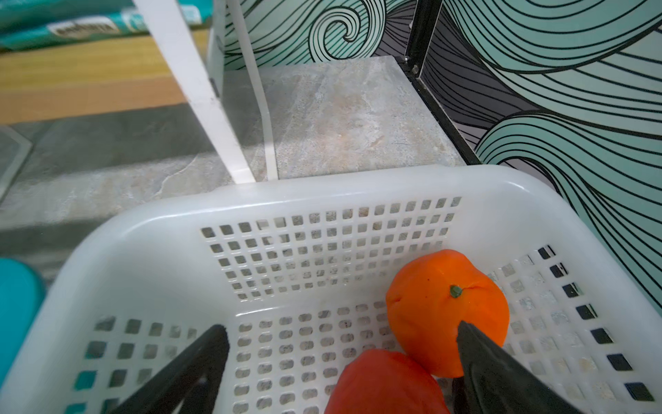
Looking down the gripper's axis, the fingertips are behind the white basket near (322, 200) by 2.3 in.
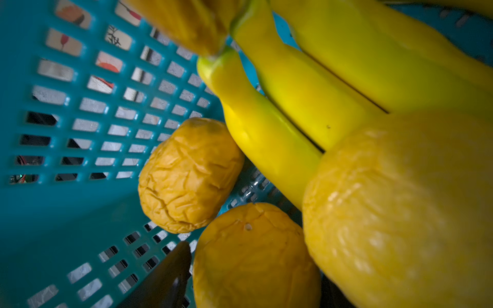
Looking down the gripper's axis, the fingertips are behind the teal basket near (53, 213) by 0.4 in.
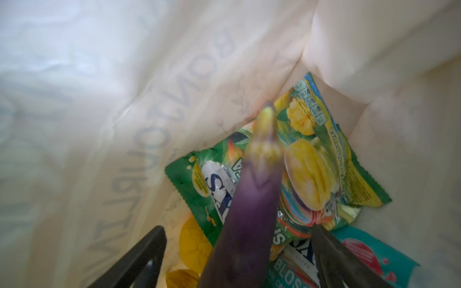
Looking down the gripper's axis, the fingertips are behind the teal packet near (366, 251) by 0.3 in.
